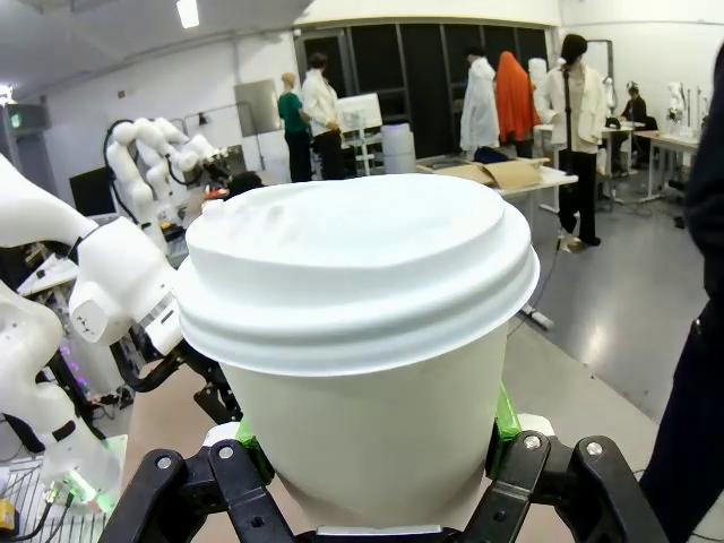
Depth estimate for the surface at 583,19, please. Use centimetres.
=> Approximately 499.3 centimetres.
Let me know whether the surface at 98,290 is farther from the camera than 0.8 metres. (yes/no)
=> No.
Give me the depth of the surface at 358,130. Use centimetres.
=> Approximately 501.2 centimetres.
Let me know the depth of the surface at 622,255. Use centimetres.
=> Approximately 291.3 centimetres.
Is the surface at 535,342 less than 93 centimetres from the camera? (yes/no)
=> No.
